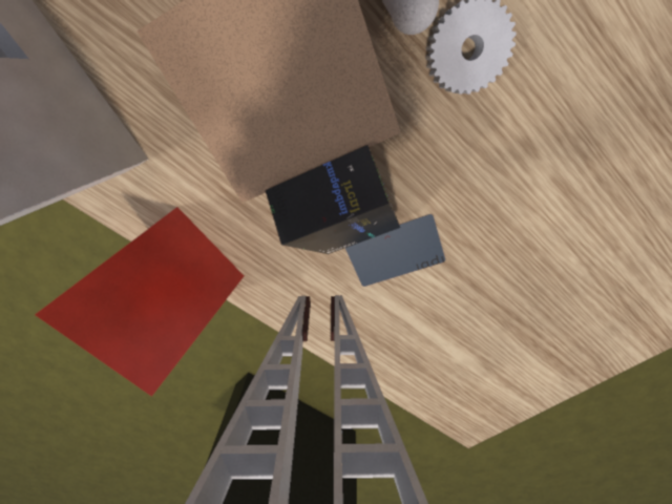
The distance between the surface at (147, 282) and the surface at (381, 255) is 8.0 inches.
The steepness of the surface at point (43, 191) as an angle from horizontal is 90 deg.
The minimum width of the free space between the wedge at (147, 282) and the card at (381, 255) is 4.3 inches.
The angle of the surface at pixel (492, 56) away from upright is 90 deg.
